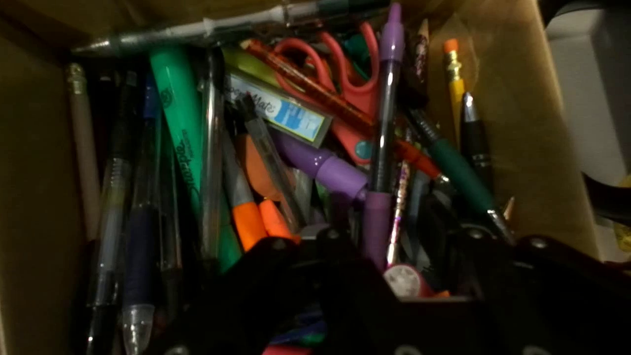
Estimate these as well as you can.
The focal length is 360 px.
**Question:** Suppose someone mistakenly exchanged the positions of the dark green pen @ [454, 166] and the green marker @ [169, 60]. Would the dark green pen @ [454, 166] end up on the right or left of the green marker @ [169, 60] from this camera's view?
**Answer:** left

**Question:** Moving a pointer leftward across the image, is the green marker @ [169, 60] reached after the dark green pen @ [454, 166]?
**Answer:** yes

